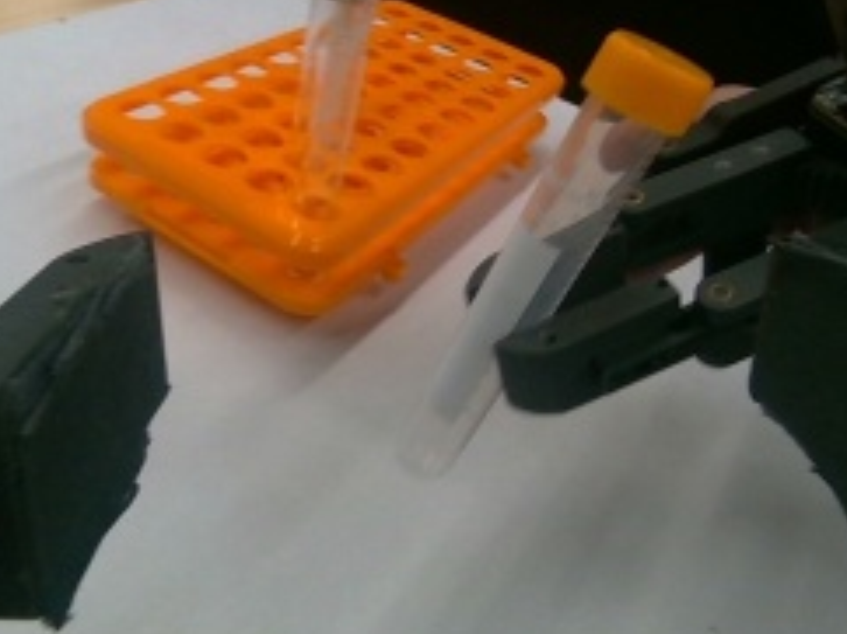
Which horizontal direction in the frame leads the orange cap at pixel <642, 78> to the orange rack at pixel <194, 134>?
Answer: Left
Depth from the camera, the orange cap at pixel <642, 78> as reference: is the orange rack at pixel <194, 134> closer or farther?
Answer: Farther
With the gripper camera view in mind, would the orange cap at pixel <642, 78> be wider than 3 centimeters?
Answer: Nope
